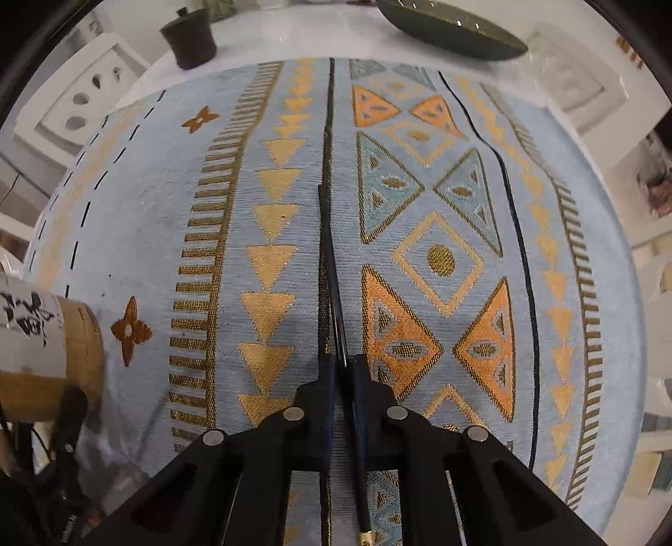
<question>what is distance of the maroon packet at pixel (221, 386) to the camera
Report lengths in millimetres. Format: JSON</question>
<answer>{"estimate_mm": null}</answer>
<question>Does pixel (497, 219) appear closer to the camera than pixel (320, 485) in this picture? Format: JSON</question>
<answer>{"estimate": false}</answer>
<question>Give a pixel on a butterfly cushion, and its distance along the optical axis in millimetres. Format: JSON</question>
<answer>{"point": null, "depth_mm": null}</answer>
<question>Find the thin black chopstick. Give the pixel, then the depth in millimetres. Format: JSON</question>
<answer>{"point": [331, 269], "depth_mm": 138}</answer>
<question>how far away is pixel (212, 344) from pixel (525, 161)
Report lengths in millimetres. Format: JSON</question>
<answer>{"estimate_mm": 281}</answer>
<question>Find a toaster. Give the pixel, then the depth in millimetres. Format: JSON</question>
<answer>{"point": null, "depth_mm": null}</answer>
